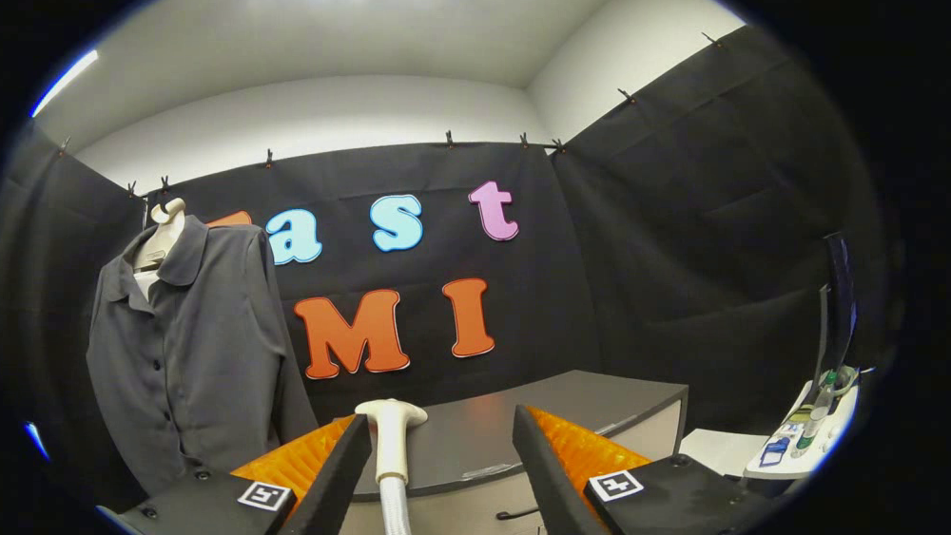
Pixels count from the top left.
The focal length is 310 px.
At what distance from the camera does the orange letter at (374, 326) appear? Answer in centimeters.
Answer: approximately 108.7 cm
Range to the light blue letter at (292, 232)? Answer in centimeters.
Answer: approximately 110.7 cm
